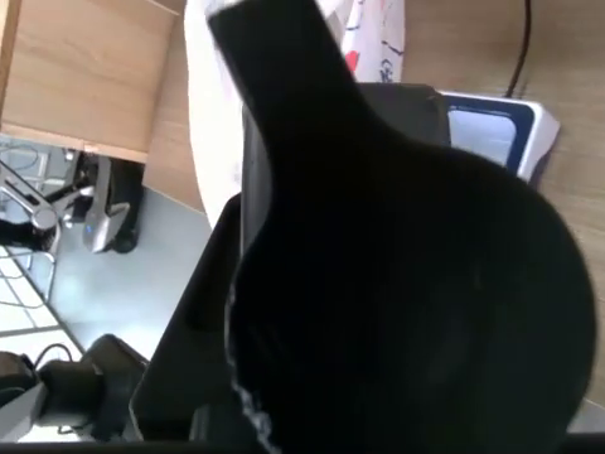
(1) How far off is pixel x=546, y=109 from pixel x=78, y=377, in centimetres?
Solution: Around 61.5 cm.
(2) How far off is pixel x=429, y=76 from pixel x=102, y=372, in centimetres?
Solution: Around 56.0 cm.
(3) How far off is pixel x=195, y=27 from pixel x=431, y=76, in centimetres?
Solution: Around 24.9 cm.
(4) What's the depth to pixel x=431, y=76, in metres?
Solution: It's about 0.421 m away.
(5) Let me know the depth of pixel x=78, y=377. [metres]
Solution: Roughly 0.537 m from the viewpoint.
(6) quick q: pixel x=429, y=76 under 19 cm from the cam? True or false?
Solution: False.
